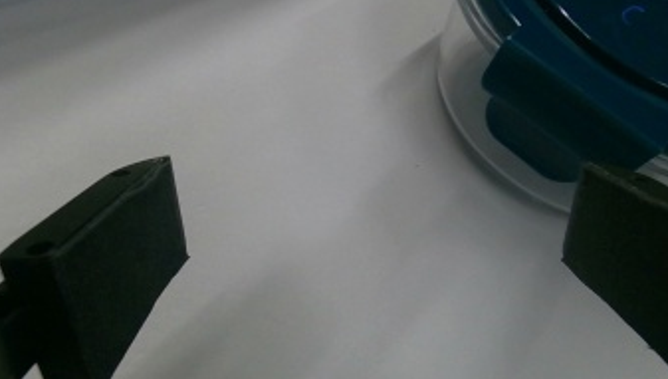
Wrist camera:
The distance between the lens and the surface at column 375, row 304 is 0.14 meters.
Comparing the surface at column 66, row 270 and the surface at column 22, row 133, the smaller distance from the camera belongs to the surface at column 66, row 270.
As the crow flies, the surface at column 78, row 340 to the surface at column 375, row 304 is 0.09 meters.
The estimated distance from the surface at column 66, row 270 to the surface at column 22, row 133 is 0.11 meters.
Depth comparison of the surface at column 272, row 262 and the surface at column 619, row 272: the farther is the surface at column 272, row 262.
